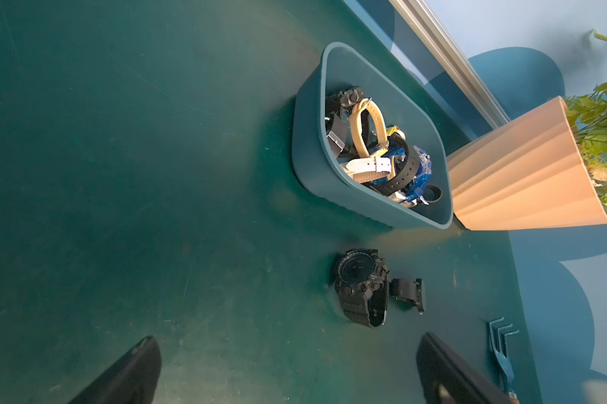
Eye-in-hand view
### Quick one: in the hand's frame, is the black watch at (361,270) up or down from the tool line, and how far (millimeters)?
96 down

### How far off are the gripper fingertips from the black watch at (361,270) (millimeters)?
173

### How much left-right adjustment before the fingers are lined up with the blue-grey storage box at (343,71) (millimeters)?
63 right

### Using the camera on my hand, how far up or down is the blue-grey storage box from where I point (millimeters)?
63 up

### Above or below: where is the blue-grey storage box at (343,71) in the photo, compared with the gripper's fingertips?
above

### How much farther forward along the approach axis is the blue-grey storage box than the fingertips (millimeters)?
263

